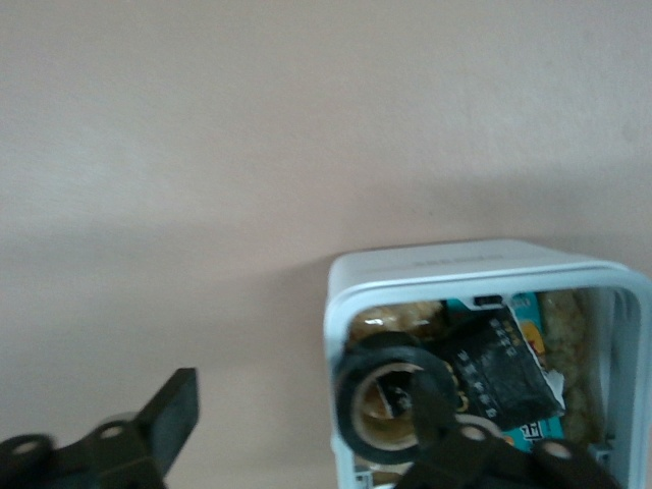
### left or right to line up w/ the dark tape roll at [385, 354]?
right

